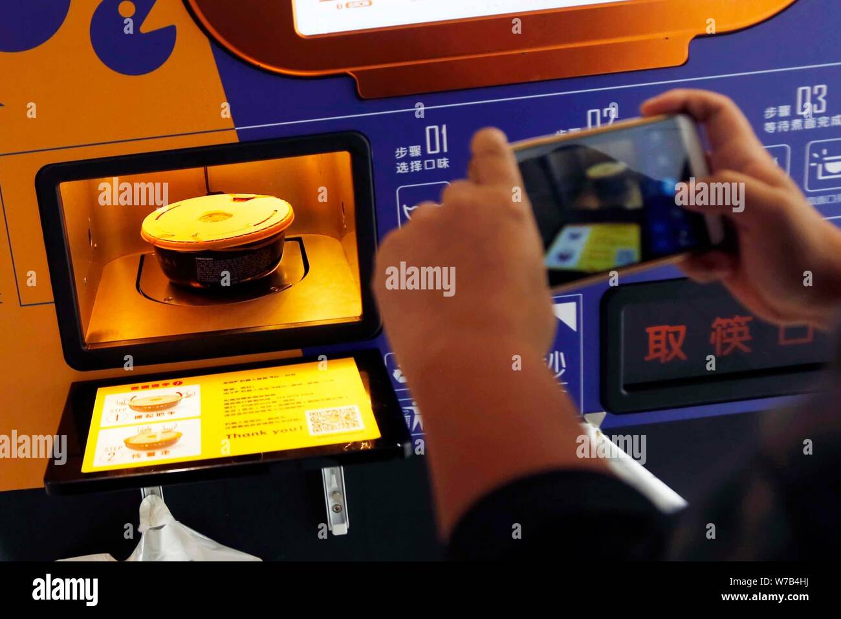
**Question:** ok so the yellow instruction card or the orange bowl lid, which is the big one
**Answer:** yellow instruction card

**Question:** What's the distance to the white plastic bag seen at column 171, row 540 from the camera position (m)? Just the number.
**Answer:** 1.217

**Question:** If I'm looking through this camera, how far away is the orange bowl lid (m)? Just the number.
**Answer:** 1.136

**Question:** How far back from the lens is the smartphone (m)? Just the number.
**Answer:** 1.058

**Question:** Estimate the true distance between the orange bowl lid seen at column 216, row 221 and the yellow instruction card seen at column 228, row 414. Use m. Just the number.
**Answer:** 0.181

